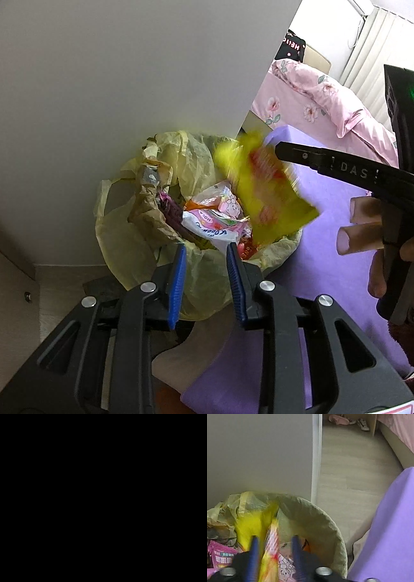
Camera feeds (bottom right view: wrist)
Query: Can you estimate how far the spot at <360, 494> is from the yellowish bag at pixel <330, 531>? In m, please. Roughly is fine.
Result: 0.83 meters.
Query: the depth at the white wall panel at pixel <222, 415>? In m, please. Roughly is fine.
Result: 0.16 meters.
Query: Compared with the yellowish bag at pixel <330, 531>, is the spot at <321, 481> farther from the camera?
Result: Yes.
Query: What depth does the camera see the spot at <337, 469> at? In m, please. Roughly is fine.
Result: 1.16 meters.
Query: Depth of the spot at <408, 458> from the viewer? In m, please. Roughly is fine.
Result: 1.03 meters.
Query: Which is closer: the spot at <325, 486>, the spot at <239, 424>?
Result: The spot at <239, 424>.
Query: Judging from the image, how far is the spot at <337, 469> from the white wall panel at pixel <222, 415>? In m, please. Roughly is fine.
Result: 1.05 meters.
